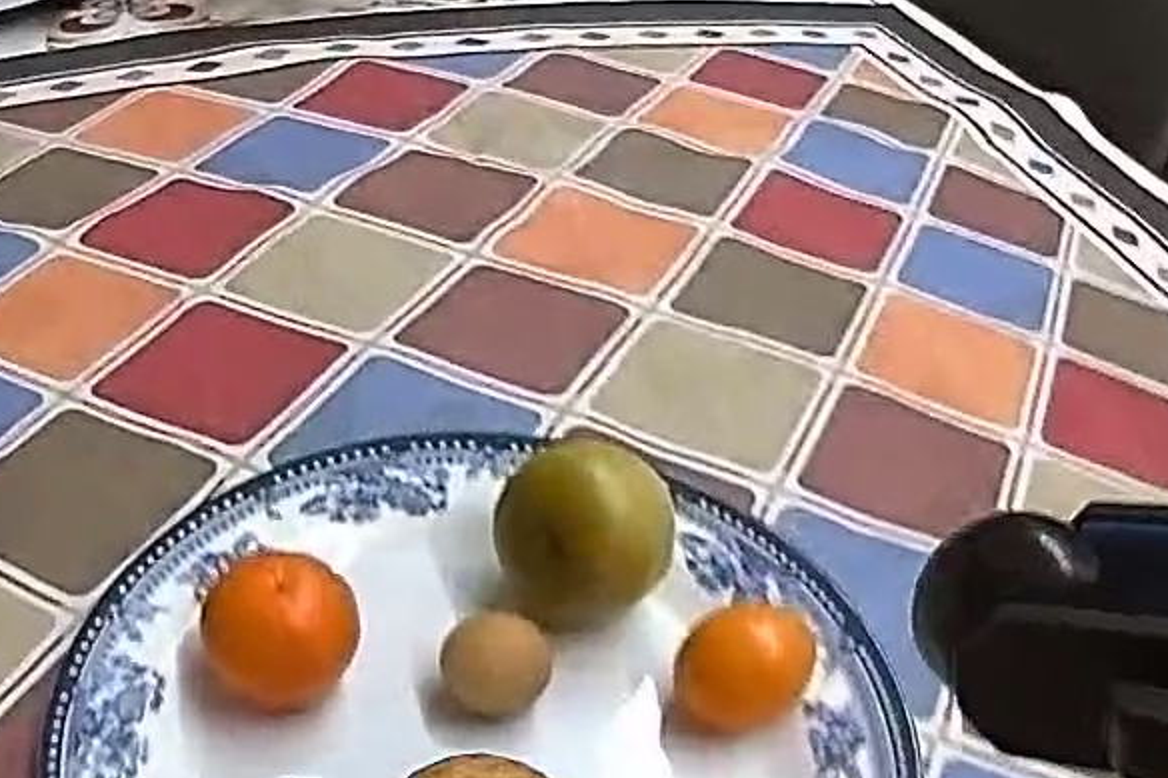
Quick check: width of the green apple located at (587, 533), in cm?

Roughly 4.8 cm.

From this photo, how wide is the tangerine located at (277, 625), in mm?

Roughly 39 mm.

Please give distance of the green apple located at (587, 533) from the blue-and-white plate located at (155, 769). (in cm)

Roughly 12.4 cm.

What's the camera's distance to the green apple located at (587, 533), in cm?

Roughly 31.6 cm.

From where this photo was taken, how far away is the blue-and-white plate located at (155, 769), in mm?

Roughly 291 mm.

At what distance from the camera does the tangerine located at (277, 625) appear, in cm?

Roughly 29.7 cm.

